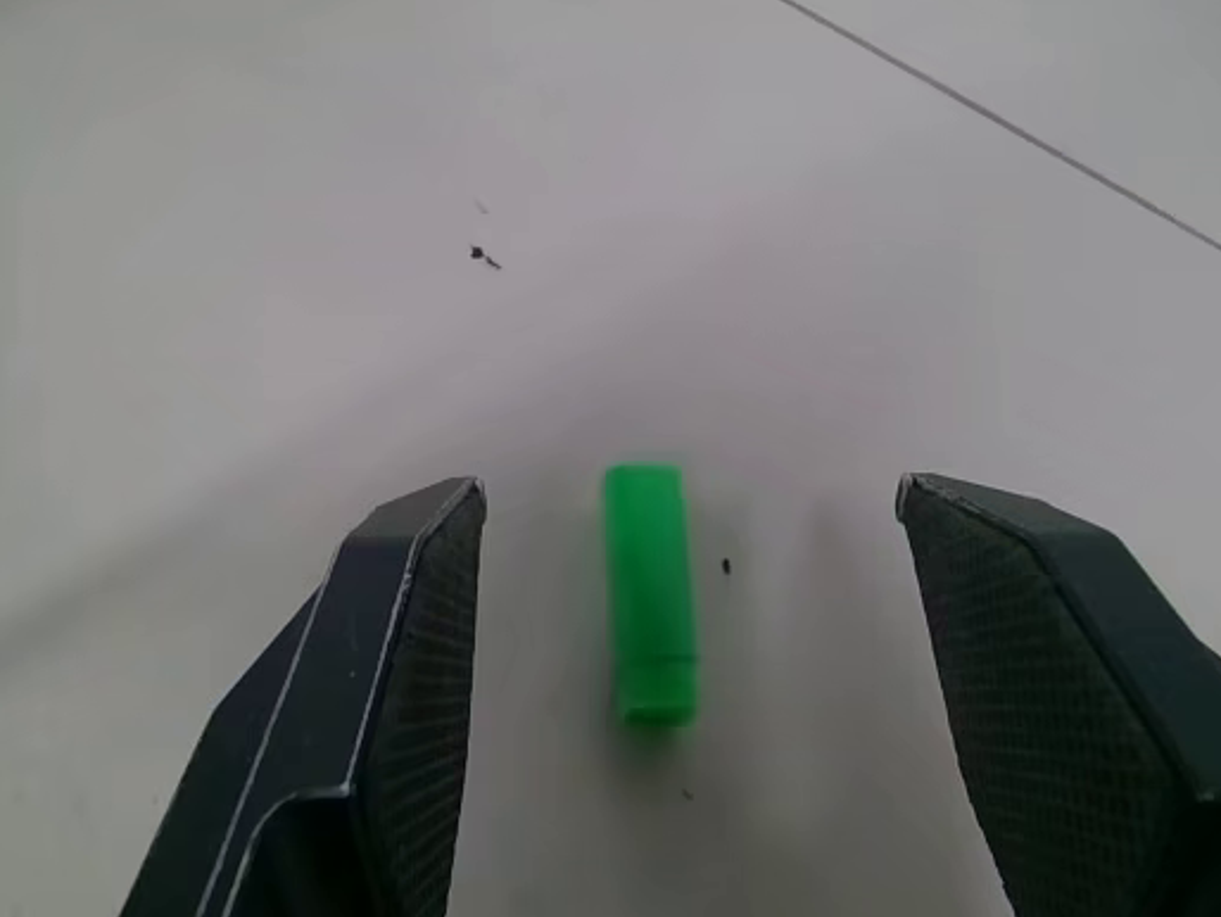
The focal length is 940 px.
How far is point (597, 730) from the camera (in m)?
0.106
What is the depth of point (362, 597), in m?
0.071
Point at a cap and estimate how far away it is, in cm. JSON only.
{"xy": [652, 587], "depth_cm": 10.7}
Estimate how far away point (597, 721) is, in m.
0.106
